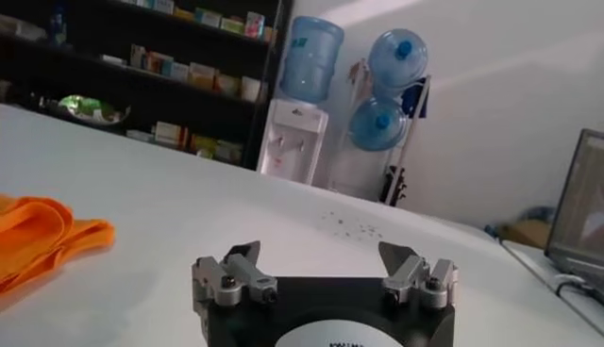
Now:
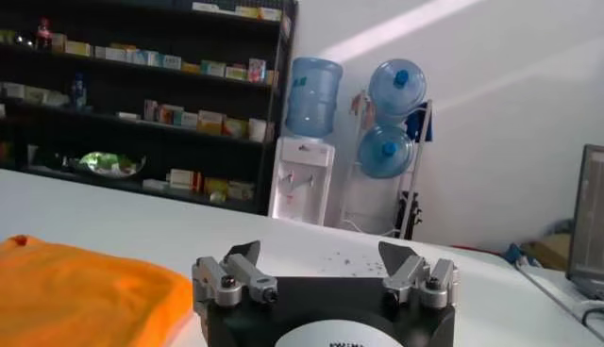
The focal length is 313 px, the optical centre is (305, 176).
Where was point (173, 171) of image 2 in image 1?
[159, 123]
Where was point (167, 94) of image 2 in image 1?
[156, 41]
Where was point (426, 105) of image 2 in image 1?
[424, 80]
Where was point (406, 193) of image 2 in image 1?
[393, 168]
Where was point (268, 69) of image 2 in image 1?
[267, 25]
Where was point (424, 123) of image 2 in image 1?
[420, 99]
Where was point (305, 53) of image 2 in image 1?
[306, 13]
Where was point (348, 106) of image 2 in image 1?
[346, 73]
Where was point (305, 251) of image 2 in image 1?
[299, 208]
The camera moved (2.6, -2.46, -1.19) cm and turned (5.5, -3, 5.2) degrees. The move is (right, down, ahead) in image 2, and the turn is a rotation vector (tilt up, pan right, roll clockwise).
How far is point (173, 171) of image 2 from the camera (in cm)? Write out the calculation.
Match in image 1: (159, 123)
Lens distortion: small
With the camera's turn undone = (159, 123) rotated by (-5.5, 3, -5.2) degrees = (177, 167)
Shift in x = 177 − 173 = 4 px, too small to triangulate
Estimated depth ≈ 189.7 cm
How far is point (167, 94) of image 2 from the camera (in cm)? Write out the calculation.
Match in image 1: (156, 41)
Lens distortion: small
With the camera's turn undone = (156, 41) rotated by (-5.5, 3, -5.2) degrees = (171, 90)
Shift in x = 171 − 167 = 4 px, too small to triangulate
Estimated depth ≈ 193.7 cm
